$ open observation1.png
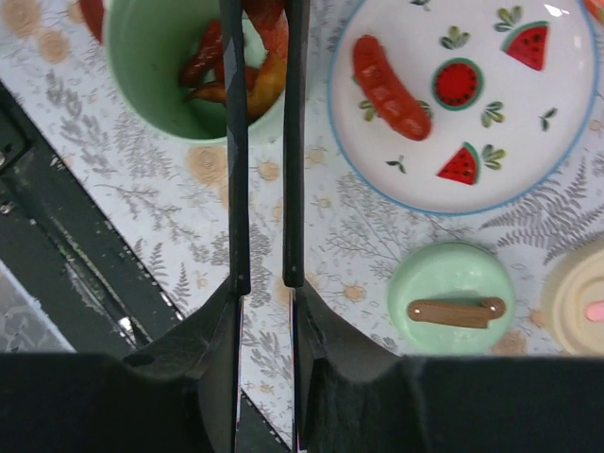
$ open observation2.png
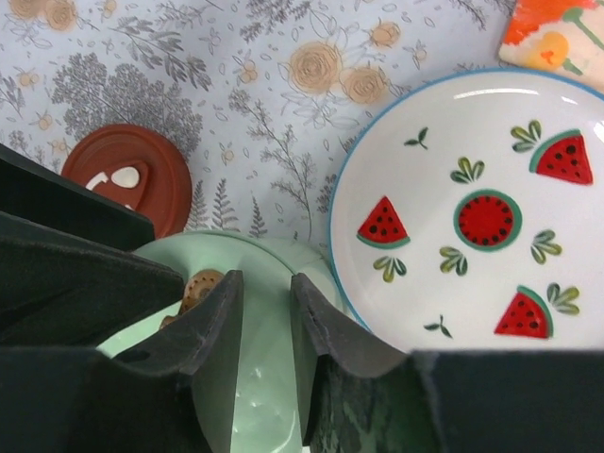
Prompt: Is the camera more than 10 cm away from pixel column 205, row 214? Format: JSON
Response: {"result": true}

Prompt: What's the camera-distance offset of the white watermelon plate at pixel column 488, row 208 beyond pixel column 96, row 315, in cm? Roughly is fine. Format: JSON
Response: {"result_cm": 15}

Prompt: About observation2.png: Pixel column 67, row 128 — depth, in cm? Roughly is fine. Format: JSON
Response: {"result_cm": 35}

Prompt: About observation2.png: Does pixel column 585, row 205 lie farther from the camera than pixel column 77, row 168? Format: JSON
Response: {"result": false}

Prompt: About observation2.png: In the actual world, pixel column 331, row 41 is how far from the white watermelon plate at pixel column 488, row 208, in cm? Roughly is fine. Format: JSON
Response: {"result_cm": 16}

